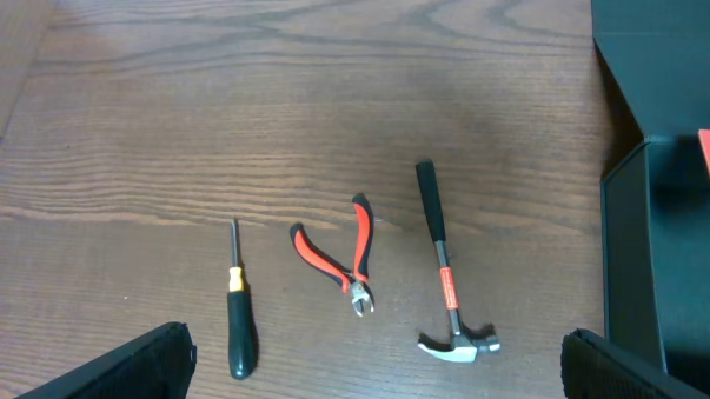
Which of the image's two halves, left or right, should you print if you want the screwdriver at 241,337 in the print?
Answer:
Left.
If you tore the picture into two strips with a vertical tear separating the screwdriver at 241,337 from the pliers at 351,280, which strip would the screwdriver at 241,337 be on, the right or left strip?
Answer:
Left.
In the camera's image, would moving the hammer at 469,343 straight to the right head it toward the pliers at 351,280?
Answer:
No.
